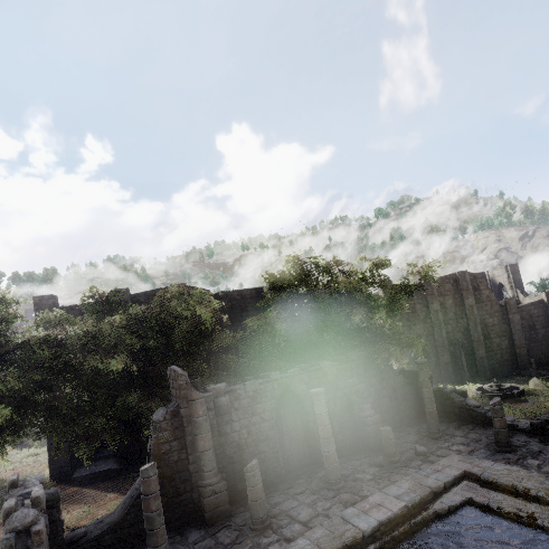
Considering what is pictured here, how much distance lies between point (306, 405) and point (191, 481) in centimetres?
614

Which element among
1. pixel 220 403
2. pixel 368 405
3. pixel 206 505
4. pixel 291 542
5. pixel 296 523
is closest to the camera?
pixel 291 542

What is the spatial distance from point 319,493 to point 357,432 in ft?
16.0

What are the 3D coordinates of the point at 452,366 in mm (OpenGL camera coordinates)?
(20351, -10654, -39586)

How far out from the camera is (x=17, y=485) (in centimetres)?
897

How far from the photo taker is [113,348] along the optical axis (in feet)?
54.6

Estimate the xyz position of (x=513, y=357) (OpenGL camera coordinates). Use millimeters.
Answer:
(27837, -9799, -40025)

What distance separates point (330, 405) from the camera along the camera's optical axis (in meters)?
17.9

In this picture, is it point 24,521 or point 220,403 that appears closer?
point 24,521

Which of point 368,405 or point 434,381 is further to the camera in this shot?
point 434,381

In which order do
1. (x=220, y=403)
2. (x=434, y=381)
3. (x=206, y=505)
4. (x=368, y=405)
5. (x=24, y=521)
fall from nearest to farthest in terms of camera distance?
(x=24, y=521) → (x=206, y=505) → (x=220, y=403) → (x=368, y=405) → (x=434, y=381)

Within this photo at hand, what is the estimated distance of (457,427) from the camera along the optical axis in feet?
61.0

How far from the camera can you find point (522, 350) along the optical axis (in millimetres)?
39801

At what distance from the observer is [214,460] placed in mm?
14000

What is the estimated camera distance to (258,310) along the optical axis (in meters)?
40.5

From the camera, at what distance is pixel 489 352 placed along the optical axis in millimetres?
39983

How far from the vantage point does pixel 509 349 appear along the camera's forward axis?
1580 inches

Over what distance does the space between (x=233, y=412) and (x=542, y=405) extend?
942 inches

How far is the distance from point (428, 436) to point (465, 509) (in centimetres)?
632

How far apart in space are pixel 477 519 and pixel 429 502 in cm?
153

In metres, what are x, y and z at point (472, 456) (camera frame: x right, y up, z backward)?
(8.72, -8.08, -15.07)

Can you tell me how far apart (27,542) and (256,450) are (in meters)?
9.32

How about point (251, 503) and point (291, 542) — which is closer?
point (291, 542)
